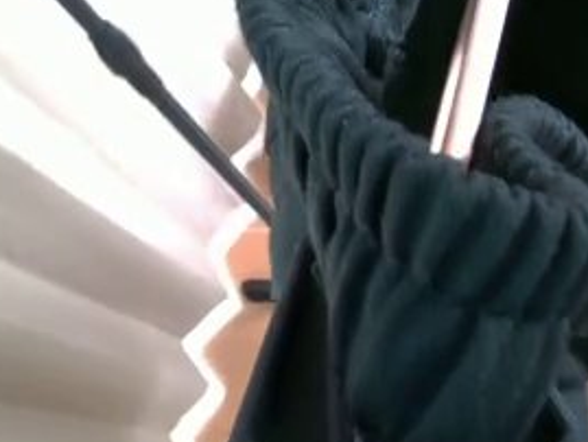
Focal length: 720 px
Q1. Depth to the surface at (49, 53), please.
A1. The depth is 92.8cm.

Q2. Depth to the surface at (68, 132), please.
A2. The depth is 98.1cm.

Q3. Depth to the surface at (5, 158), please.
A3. The depth is 89.0cm.

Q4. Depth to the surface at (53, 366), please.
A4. The depth is 99.0cm.

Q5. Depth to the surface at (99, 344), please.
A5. The depth is 107.1cm.

